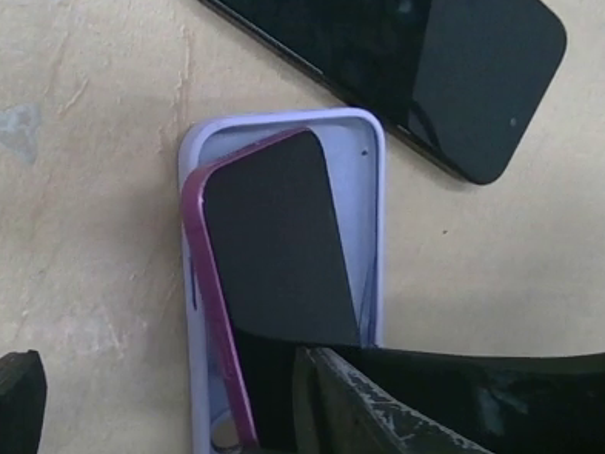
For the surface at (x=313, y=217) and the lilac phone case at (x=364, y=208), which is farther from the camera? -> The lilac phone case at (x=364, y=208)
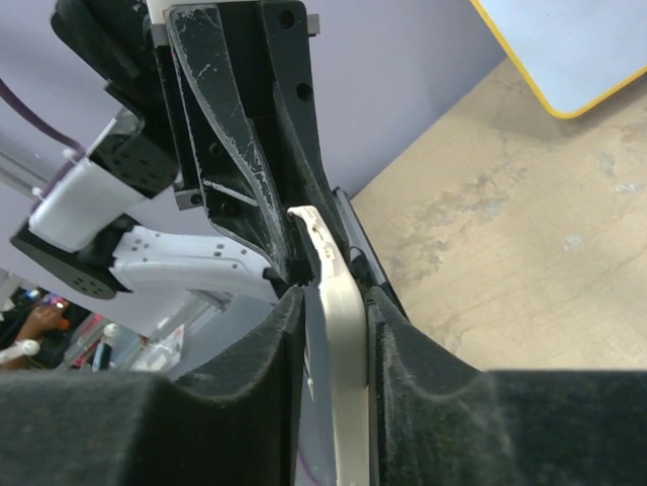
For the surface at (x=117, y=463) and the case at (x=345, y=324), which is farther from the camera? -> The case at (x=345, y=324)
